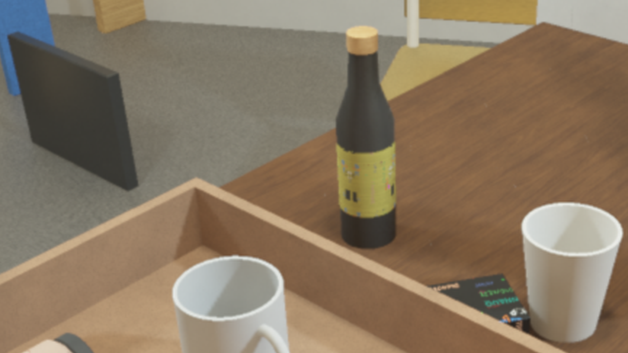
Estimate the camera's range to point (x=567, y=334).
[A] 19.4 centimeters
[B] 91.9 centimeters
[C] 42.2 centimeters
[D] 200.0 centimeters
B
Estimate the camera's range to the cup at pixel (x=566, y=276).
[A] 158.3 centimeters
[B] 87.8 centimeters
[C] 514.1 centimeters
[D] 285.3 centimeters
B
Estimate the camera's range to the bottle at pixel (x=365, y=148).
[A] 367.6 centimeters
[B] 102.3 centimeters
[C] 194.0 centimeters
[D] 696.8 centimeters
B
